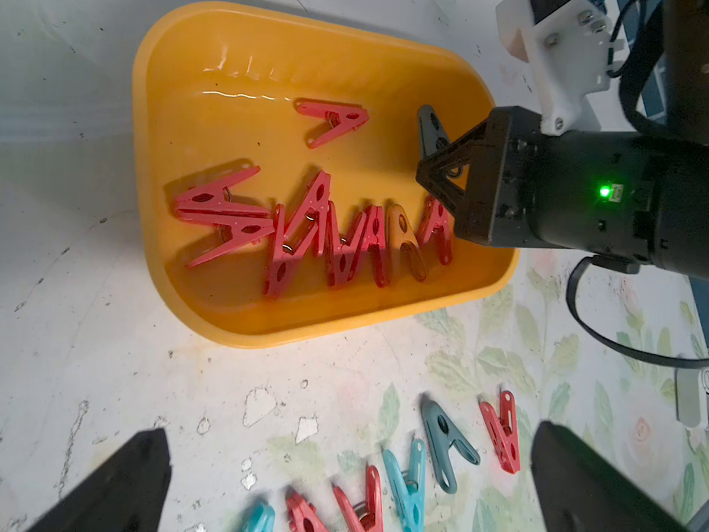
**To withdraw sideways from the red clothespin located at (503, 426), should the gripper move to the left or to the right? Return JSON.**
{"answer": "left"}

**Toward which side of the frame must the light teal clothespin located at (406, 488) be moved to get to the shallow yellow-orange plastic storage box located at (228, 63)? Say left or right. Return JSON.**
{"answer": "left"}

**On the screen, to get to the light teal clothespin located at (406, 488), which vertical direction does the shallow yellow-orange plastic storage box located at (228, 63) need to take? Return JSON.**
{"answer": "down"}

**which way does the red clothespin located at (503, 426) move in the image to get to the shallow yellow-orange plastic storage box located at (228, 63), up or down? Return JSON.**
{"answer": "up"}

